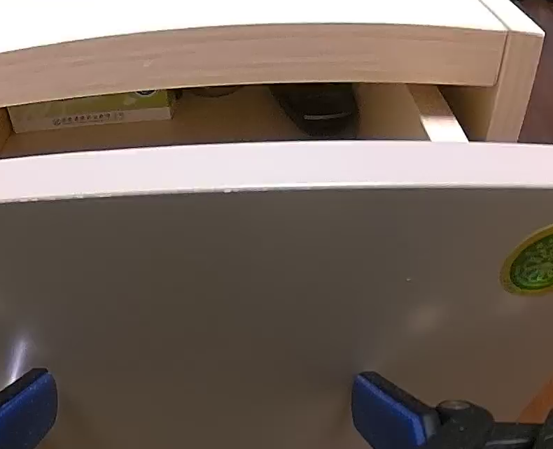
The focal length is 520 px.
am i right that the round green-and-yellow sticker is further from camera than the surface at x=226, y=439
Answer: no
